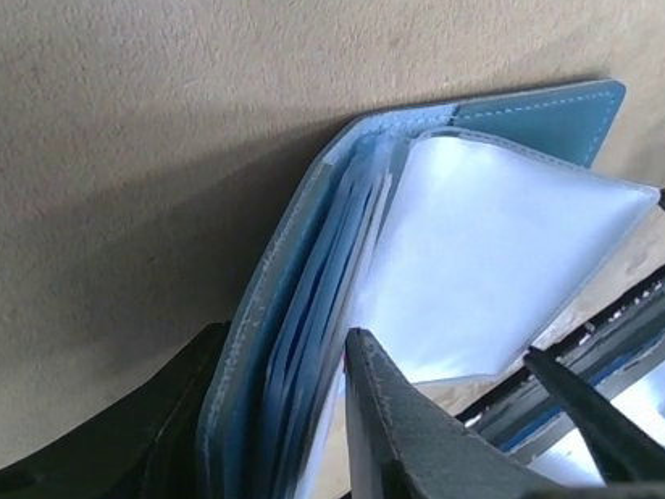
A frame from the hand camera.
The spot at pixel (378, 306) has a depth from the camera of 172 millimeters.
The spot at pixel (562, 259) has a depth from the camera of 194 millimeters.
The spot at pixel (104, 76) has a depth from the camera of 100 millimeters.
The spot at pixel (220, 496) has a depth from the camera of 102 millimeters.
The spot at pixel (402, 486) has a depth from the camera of 67 millimeters.
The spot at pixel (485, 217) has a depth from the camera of 167 millimeters.
